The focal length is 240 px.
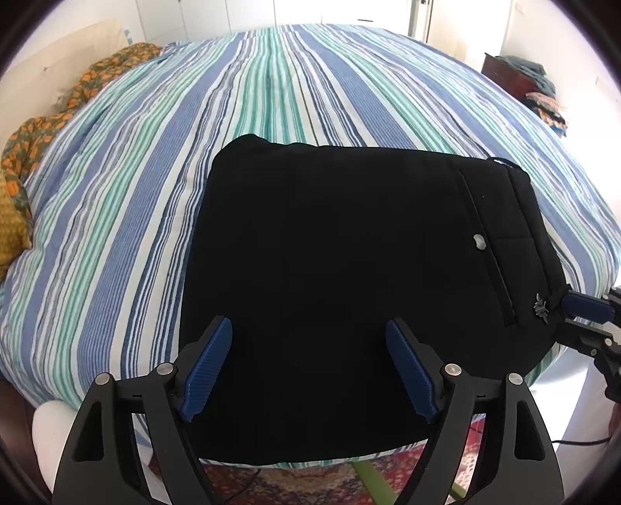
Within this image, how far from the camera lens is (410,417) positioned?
0.096 metres

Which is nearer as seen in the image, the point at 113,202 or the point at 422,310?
the point at 422,310

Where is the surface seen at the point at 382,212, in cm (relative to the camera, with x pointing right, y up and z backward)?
(4.9, 2.9, -14.9)

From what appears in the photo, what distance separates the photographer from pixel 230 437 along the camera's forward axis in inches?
3.65

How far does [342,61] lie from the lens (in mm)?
439

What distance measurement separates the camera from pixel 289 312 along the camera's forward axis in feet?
0.418

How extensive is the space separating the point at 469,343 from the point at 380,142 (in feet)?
0.835

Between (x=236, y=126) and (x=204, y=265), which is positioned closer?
(x=204, y=265)

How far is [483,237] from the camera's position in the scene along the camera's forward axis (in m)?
0.133

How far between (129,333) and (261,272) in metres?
0.126

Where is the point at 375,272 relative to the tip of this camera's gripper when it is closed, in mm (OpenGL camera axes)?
(39, 26, -2)

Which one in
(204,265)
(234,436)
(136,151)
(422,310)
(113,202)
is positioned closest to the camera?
(234,436)

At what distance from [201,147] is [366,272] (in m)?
0.282

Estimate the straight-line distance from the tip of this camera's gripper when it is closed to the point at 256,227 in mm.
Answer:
68

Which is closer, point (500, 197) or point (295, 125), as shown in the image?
point (500, 197)

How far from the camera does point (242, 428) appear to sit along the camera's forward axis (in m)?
0.096

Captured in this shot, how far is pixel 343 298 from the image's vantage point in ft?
0.422

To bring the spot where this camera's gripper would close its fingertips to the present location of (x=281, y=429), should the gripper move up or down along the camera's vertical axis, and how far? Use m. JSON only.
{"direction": "down", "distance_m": 0.051}

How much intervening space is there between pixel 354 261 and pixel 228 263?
0.077 m

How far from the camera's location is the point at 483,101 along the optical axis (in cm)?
37.6

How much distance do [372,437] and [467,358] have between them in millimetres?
68

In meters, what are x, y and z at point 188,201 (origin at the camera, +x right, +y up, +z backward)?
(-0.126, 0.059, -0.227)

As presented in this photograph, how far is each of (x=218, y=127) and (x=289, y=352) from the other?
0.337 m

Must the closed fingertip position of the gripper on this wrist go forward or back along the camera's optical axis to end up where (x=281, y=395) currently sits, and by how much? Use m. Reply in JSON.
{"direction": "back", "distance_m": 0.024}

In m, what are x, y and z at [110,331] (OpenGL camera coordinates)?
(-0.167, -0.063, -0.144)

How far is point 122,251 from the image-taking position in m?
0.196

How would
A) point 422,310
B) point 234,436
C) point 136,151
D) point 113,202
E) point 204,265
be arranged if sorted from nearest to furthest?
1. point 234,436
2. point 422,310
3. point 204,265
4. point 113,202
5. point 136,151
